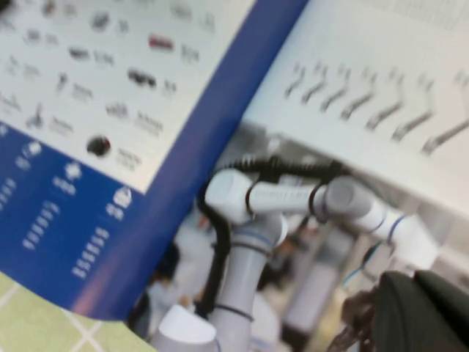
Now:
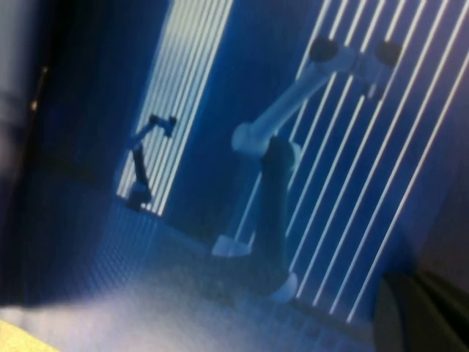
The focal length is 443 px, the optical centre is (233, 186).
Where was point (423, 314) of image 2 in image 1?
on the gripper
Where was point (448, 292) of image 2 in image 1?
on the gripper
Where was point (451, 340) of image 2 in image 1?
on the gripper
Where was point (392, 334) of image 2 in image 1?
on the gripper
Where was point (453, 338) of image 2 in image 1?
on the gripper
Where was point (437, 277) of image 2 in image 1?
on the gripper
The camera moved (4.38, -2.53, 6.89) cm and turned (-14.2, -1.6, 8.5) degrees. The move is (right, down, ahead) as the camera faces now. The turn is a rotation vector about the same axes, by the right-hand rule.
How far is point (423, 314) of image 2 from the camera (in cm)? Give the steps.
Match in image 1: it moves with the camera, so can't triangulate
Depth ~ 9.2 cm
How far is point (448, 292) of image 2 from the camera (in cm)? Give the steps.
Match in image 1: it moves with the camera, so can't triangulate
Depth ~ 10.2 cm
